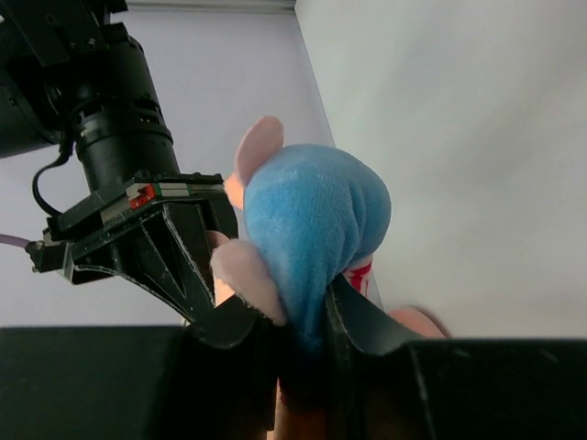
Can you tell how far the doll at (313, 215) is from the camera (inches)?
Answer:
The doll at (313, 215) is at a depth of 4.0 in.
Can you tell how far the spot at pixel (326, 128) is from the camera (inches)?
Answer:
The spot at pixel (326, 128) is at a depth of 30.2 in.
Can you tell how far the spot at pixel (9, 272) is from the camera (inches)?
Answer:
The spot at pixel (9, 272) is at a depth of 21.3 in.
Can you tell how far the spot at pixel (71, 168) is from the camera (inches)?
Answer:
The spot at pixel (71, 168) is at a depth of 23.8 in.
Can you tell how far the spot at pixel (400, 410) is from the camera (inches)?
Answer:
The spot at pixel (400, 410) is at a depth of 1.4 in.
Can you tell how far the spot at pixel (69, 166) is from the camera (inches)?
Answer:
The spot at pixel (69, 166) is at a depth of 23.8 in.
